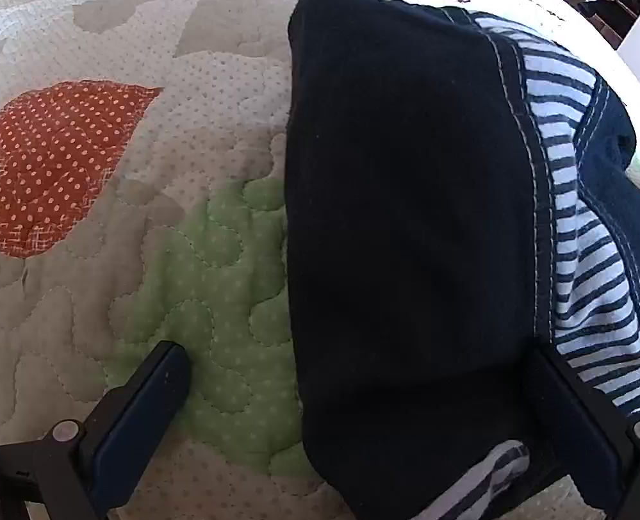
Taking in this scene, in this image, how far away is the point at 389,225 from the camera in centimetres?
9.4

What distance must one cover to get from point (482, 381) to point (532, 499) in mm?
64

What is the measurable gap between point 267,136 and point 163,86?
0.185ft

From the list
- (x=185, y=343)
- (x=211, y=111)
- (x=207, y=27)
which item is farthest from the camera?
(x=207, y=27)

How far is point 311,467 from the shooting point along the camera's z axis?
0.315 ft

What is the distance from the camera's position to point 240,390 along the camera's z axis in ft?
0.336

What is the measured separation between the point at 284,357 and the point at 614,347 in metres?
0.101

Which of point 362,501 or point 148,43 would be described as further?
point 148,43

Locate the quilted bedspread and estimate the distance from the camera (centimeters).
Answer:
(59, 261), 10.7 centimeters

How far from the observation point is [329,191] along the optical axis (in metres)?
0.101

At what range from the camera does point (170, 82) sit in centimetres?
15.3

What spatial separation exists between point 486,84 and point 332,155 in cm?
4.7

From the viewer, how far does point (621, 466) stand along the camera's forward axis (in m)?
0.050

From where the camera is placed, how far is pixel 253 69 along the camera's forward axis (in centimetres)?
16.7

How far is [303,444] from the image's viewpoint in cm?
9.7

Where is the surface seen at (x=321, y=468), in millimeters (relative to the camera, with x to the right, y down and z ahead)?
(-1, 54, 93)

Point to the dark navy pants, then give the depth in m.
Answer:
(410, 216), 0.093 m

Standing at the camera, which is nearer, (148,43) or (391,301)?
(391,301)

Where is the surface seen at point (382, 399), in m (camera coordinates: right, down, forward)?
(0.014, 0.034, 0.090)
